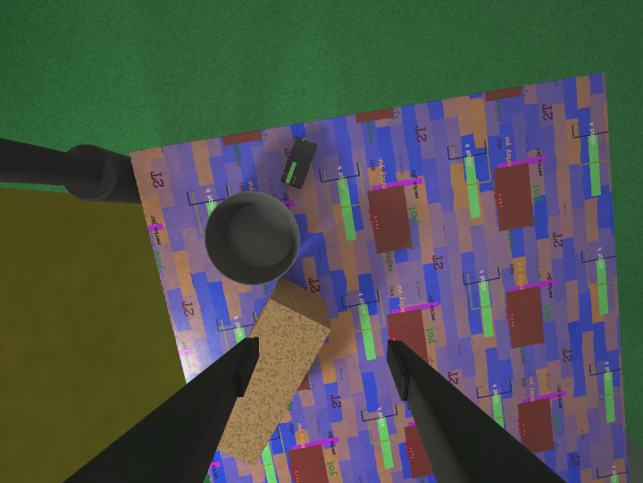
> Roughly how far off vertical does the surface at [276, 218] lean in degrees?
90 degrees.
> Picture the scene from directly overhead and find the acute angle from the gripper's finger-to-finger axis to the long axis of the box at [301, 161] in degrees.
70 degrees.
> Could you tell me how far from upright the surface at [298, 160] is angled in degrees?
90 degrees.
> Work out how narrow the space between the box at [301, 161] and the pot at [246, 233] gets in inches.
1.4 inches.
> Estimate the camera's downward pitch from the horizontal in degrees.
84 degrees.
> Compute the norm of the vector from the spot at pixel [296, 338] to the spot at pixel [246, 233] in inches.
8.0 inches.
